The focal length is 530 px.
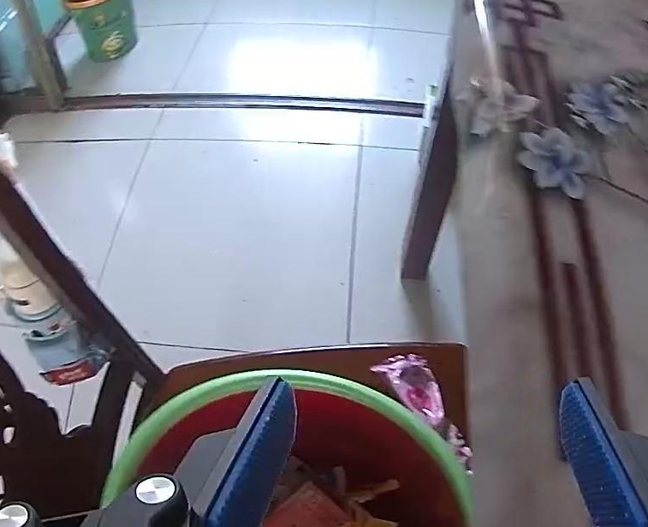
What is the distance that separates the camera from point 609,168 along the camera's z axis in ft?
1.13

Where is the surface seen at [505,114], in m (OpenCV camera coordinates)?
(0.135, -0.114, 0.371)

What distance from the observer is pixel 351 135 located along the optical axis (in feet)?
4.57

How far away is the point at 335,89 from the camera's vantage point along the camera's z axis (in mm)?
1498

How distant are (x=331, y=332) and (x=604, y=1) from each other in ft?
2.65

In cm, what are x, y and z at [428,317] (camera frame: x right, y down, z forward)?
(22.1, 11.6, 110.3)

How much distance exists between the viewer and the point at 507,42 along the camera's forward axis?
0.42 m

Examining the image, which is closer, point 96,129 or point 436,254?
point 436,254

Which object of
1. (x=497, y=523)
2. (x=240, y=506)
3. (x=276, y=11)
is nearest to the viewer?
(x=240, y=506)

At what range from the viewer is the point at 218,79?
60.51 inches

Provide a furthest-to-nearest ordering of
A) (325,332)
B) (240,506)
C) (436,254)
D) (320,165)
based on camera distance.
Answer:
1. (320,165)
2. (436,254)
3. (325,332)
4. (240,506)

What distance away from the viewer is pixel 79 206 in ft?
4.21

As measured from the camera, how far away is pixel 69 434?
0.45 metres

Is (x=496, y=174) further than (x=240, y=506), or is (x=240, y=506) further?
(x=496, y=174)

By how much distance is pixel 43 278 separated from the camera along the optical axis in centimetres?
43.1

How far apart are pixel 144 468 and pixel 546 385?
258 millimetres

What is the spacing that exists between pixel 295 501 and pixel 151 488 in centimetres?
38.8

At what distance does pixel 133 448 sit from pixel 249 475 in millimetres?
264

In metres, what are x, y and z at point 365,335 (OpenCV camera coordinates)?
(0.086, 0.149, 1.088)

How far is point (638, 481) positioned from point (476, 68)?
417 mm

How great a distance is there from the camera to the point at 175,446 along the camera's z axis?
0.34 m

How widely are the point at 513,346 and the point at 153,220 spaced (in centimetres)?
112.2

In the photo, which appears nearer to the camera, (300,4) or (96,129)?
(96,129)
